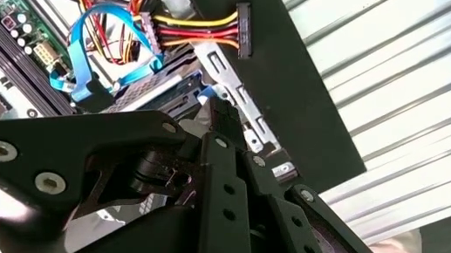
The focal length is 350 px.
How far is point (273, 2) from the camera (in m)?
0.162
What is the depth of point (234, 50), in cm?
17.6
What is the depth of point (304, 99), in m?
0.186
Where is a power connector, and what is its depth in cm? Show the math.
Position in the image: (242, 27)
Edge pixels: (243, 2), (245, 58)
Size in the image = sqrt((245 - 243)^2 + (58 - 2)^2) = 56 px
Physical size: about 2.4 cm
Depth = focal length * physical size / size in the image = 350 * 2.4 / 56 = 15.0 cm
